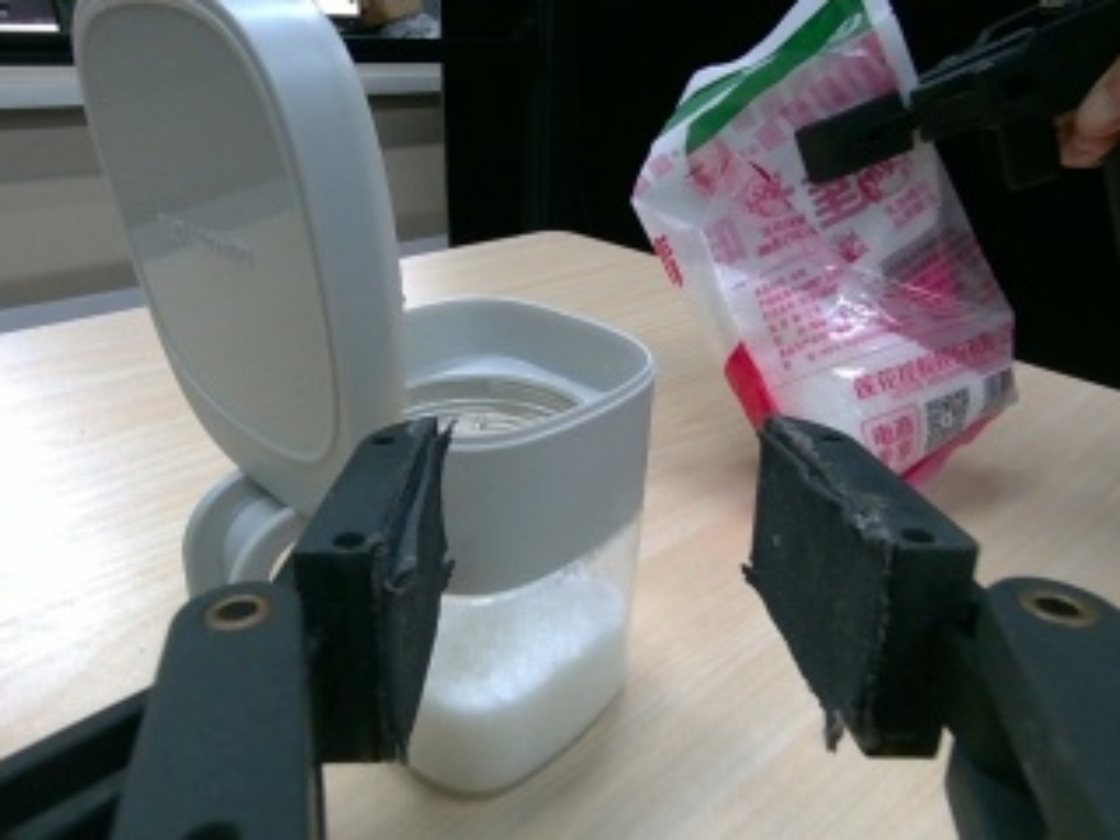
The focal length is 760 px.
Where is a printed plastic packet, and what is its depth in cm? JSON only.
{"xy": [834, 271], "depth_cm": 30.7}
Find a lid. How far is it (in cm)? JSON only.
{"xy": [225, 103], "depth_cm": 9.9}
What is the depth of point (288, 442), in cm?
12.7
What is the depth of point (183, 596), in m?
0.254
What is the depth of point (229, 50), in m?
0.093
